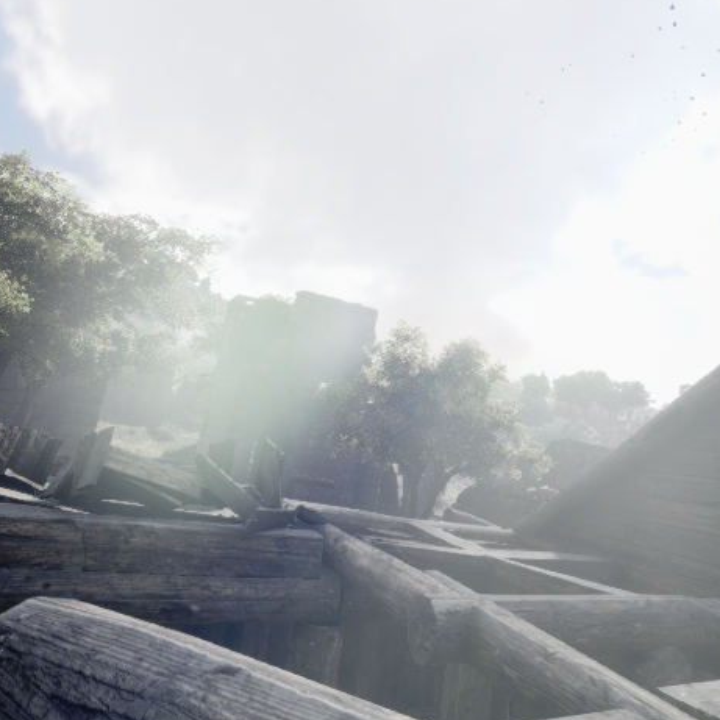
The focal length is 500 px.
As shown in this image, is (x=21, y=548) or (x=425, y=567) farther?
(x=425, y=567)

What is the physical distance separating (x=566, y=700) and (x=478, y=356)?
49.5 ft

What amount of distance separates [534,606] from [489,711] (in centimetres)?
308

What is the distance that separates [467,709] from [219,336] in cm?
2611

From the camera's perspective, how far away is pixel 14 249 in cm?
1188

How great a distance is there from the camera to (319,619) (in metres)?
5.62

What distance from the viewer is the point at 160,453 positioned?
119ft

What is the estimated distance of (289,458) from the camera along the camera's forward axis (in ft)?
74.3

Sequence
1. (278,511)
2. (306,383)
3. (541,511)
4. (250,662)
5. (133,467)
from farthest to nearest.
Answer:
(306,383), (541,511), (278,511), (133,467), (250,662)

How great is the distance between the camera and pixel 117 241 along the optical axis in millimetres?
14585

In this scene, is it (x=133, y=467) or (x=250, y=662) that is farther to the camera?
(x=133, y=467)

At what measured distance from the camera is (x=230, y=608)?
521 centimetres

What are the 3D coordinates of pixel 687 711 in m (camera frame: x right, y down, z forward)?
(1.70, 1.80, 2.58)

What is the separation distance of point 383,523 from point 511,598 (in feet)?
14.4

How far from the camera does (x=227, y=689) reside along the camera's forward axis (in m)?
1.44

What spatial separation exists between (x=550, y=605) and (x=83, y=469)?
432 cm

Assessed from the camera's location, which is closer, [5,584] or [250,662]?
[250,662]

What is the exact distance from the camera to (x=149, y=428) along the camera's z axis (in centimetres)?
4711

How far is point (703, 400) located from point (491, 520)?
1037 cm

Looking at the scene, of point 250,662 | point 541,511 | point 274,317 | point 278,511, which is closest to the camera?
point 250,662

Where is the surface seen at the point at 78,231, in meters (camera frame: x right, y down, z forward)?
(-6.52, -3.06, 12.24)

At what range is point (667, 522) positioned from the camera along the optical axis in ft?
22.7

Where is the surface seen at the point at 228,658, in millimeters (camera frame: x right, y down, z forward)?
(-359, 839, 1552)
